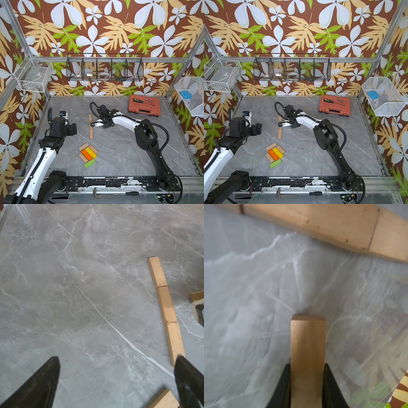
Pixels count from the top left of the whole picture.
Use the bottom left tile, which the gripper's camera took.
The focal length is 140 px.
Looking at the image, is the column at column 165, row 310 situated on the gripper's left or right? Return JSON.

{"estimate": "right"}

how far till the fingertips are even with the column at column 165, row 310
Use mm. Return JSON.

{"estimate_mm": 175}

